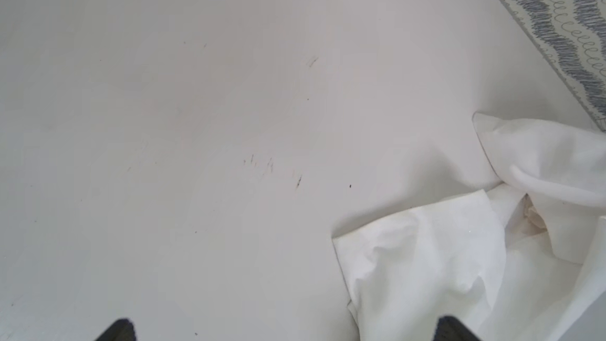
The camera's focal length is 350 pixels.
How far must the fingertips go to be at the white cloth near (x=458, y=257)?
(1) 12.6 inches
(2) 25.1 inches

(1)

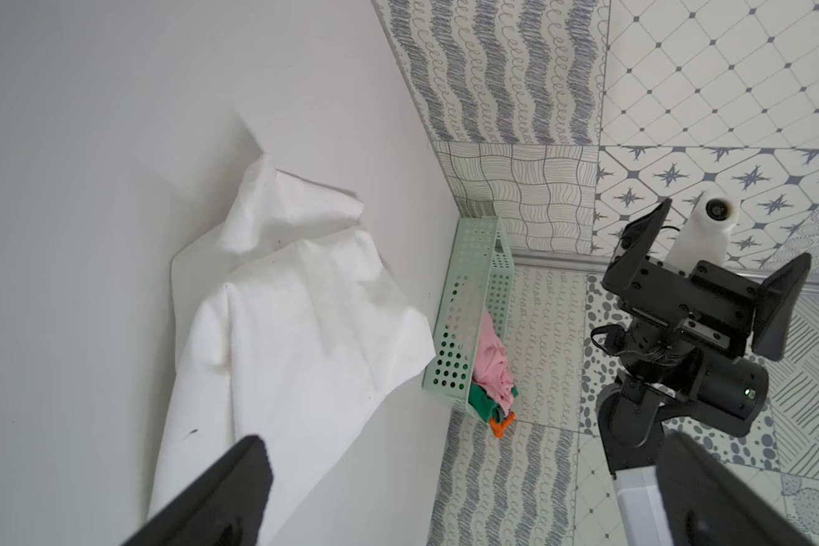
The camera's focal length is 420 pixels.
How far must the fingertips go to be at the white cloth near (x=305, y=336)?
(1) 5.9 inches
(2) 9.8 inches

(2)

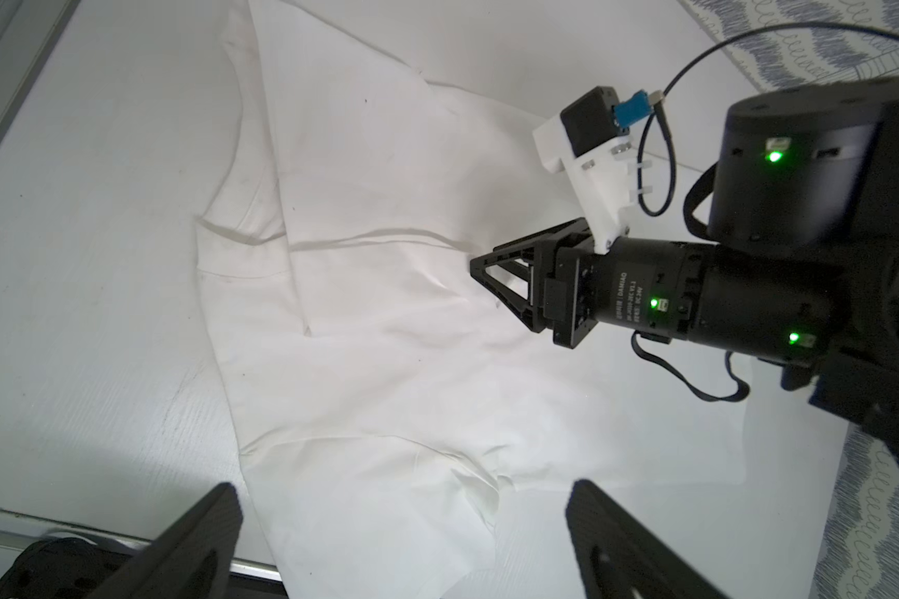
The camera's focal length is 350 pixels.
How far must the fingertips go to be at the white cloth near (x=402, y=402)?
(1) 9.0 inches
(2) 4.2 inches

(1)

